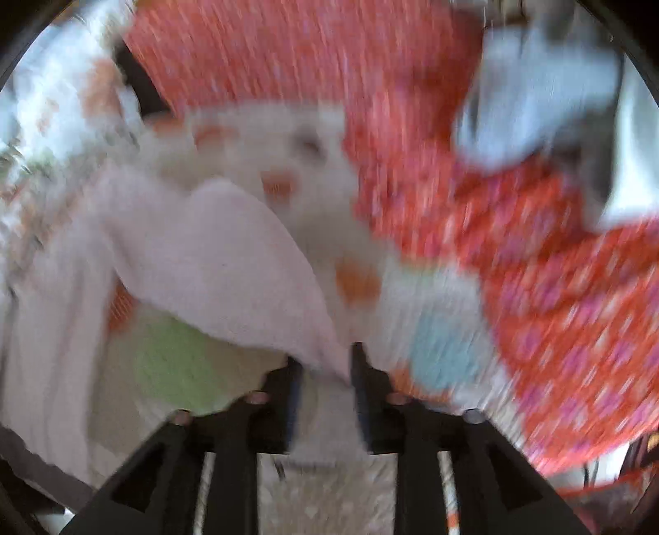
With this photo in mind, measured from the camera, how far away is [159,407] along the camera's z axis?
178 mm

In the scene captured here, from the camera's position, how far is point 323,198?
0.346 metres

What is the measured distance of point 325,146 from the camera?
40.2 centimetres

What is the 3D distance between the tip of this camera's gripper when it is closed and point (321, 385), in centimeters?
11.2

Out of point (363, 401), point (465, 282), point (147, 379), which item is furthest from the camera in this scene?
point (465, 282)

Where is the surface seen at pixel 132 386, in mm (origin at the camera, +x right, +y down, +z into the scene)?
(-189, 101, 178)

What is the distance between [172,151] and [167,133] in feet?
0.251

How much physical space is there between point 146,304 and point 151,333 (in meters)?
0.034

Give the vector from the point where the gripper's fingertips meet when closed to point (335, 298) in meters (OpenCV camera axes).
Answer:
(0.010, -0.020, 0.148)

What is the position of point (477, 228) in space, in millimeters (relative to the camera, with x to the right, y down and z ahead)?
(205, -74, 291)

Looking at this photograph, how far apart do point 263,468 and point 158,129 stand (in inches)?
22.37

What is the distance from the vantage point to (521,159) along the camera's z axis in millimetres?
219

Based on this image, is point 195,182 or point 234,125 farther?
point 234,125

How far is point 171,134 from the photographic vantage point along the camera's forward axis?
1.129 ft

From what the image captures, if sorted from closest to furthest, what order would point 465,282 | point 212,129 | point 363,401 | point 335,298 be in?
point 363,401, point 335,298, point 465,282, point 212,129

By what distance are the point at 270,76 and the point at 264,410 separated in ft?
1.870

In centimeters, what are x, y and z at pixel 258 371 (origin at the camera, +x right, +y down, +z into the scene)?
(-6.3, 8.3, 22.3)

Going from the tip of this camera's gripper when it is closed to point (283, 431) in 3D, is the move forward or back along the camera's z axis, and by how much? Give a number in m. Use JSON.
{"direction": "back", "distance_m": 0.062}

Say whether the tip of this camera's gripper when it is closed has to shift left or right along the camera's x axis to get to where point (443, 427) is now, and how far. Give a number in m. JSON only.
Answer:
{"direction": "right", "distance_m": 0.035}

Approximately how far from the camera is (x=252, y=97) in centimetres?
42.2

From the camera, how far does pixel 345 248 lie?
1.029 feet

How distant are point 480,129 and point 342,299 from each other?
26.4 cm

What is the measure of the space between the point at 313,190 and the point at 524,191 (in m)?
0.293

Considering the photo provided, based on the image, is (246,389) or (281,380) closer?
(281,380)

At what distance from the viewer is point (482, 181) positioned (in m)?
0.280

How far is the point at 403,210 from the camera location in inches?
13.07

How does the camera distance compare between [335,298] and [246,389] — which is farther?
[335,298]
